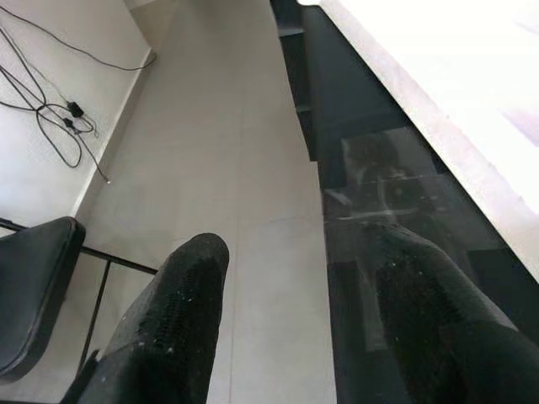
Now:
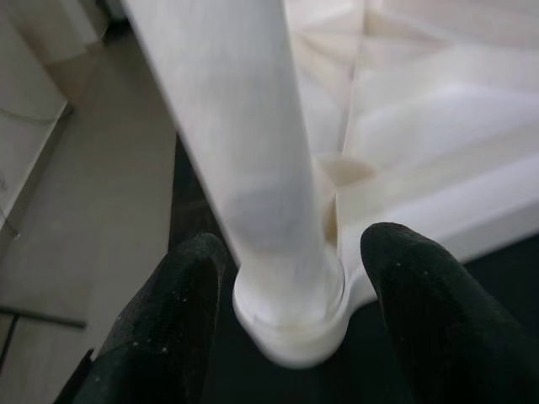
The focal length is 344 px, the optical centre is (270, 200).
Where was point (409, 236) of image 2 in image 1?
on the gripper
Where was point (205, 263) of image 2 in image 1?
on the gripper
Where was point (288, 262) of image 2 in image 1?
out of view
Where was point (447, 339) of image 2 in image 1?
on the gripper
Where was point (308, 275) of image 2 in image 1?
out of view
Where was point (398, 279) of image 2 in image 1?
on the gripper
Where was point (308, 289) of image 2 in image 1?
out of view
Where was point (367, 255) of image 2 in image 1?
on the gripper
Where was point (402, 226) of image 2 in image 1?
on the gripper
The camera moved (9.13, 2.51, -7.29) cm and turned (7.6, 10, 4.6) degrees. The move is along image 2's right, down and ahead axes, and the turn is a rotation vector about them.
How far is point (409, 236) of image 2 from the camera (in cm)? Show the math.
Same point in image 1: it moves with the camera, so can't triangulate
Estimated depth ~ 8.3 cm
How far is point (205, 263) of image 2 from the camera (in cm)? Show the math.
Same point in image 1: it moves with the camera, so can't triangulate
Estimated depth ~ 8.6 cm
